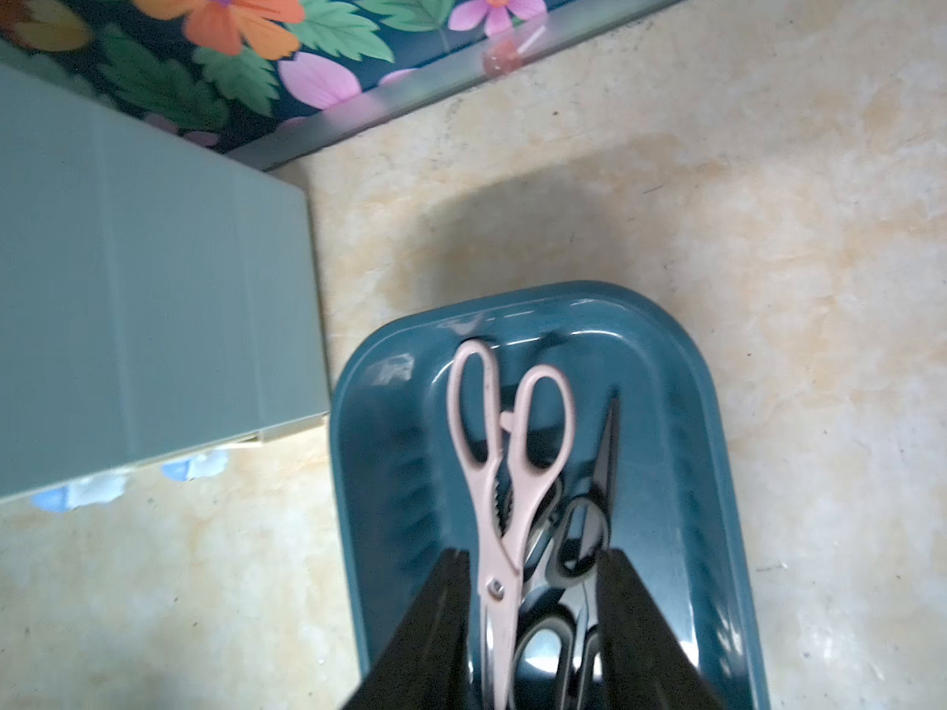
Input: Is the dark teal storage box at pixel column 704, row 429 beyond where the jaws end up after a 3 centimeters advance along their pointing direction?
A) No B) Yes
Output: B
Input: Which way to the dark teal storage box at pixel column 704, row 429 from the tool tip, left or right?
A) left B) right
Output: B
